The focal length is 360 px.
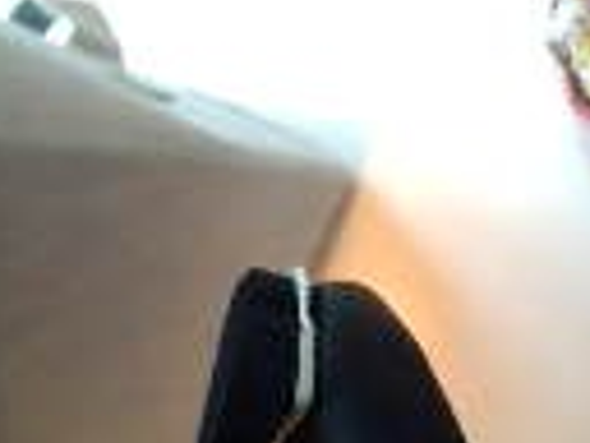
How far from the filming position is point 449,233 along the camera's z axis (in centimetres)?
16.8

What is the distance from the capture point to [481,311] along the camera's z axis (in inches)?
6.45

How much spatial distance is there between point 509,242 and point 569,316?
4.7 cm

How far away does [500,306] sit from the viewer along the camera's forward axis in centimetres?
15.9

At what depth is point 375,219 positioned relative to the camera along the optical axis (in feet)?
0.609

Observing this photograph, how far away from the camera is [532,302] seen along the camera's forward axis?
0.496ft

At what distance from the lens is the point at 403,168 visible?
0.175 metres

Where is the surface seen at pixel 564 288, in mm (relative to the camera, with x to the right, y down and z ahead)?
(126, 32, 143)

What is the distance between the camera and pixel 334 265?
19.8cm

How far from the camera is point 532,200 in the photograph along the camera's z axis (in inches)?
5.82

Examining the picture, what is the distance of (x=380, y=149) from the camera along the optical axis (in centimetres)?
17.8

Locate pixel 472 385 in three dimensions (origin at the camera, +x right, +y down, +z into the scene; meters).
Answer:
(0.093, 0.085, 0.167)

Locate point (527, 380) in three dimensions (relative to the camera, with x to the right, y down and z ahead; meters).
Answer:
(0.118, 0.080, 0.153)
